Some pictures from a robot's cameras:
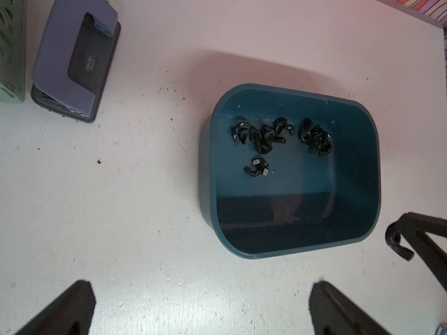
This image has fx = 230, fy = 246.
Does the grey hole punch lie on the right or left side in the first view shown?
Left

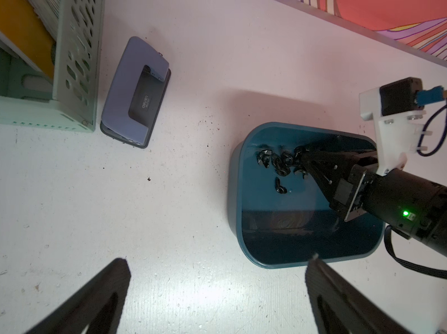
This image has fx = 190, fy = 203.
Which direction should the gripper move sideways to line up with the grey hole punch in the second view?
Left

